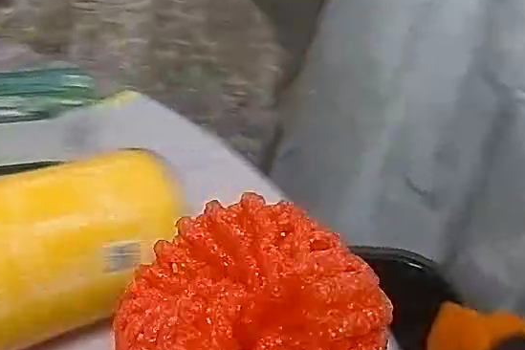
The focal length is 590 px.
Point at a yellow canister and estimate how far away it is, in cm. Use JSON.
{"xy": [1, 265], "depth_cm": 18.4}
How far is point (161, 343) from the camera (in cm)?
11.2
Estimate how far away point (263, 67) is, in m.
1.004
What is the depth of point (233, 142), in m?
1.042
